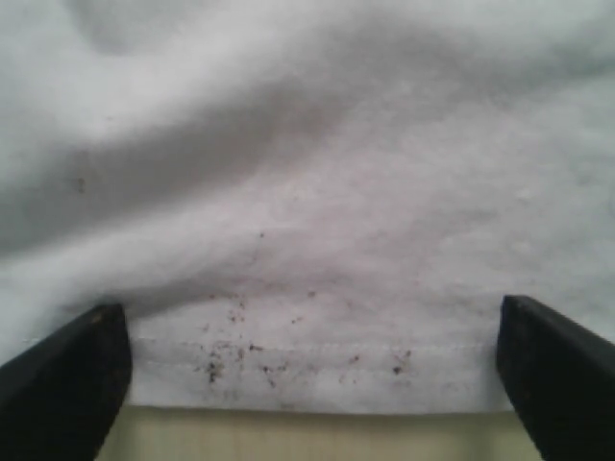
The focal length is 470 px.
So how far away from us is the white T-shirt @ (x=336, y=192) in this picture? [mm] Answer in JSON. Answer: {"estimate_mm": 114}
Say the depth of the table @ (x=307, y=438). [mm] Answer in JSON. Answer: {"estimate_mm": 126}
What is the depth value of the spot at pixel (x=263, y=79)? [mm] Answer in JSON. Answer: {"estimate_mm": 104}
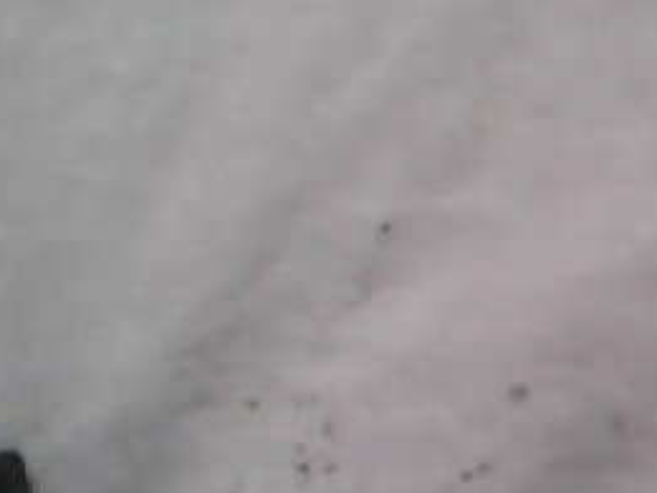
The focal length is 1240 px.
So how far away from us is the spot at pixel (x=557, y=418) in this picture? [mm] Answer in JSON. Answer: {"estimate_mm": 119}
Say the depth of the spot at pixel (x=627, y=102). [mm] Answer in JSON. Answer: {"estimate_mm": 116}
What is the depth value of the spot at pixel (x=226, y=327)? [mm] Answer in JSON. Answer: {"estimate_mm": 122}
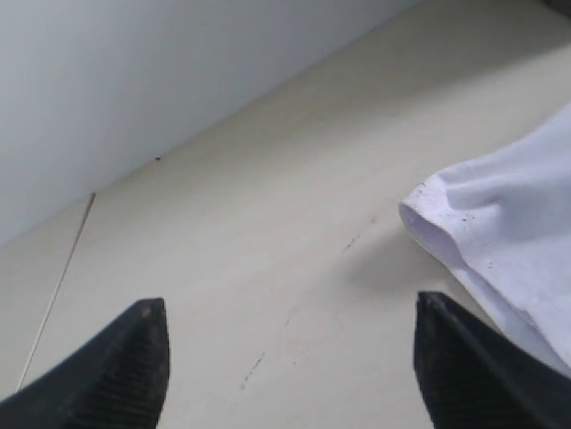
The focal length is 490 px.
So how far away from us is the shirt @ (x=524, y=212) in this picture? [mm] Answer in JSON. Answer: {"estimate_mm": 314}
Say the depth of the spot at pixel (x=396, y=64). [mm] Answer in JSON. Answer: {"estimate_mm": 536}
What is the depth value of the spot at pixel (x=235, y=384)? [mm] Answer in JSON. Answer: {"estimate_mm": 340}
